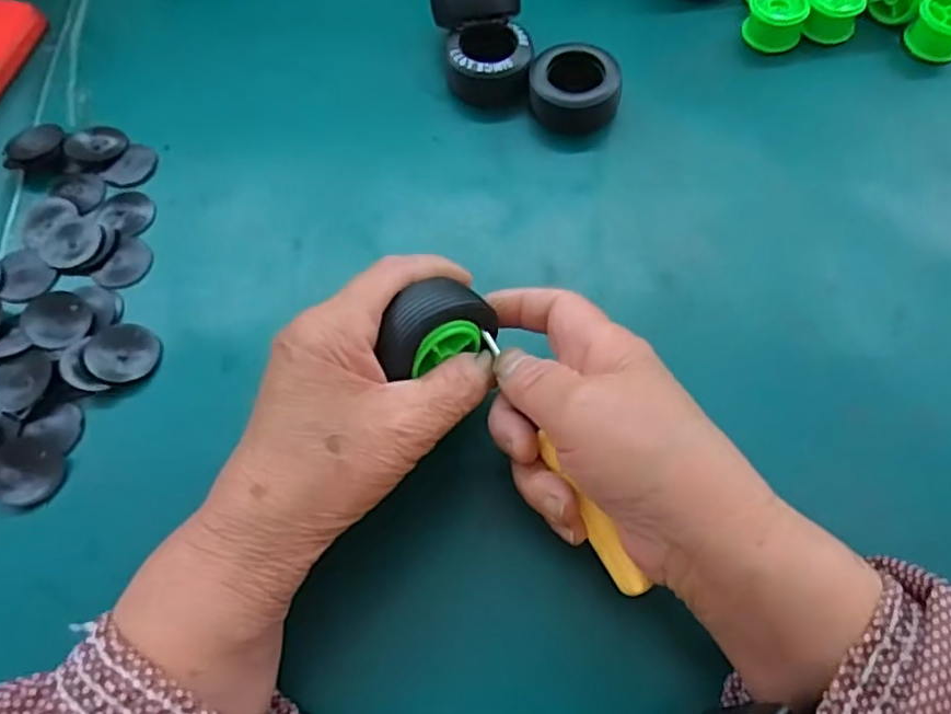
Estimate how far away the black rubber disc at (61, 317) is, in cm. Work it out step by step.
Edge pixels: (20, 320), (93, 320)
Physical size ~ 3.3 cm
Size in the image = 93 - 20 = 73 px
Focal length ~ 680 px
Depth = focal length * physical size / size in the image = 680 * 3.3 / 73 = 30.7 cm
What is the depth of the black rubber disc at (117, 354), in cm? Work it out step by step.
Edge pixels: (81, 353), (162, 353)
Physical size ~ 3.6 cm
Size in the image = 162 - 81 = 81 px
Depth = focal length * physical size / size in the image = 680 * 3.6 / 81 = 30.2 cm
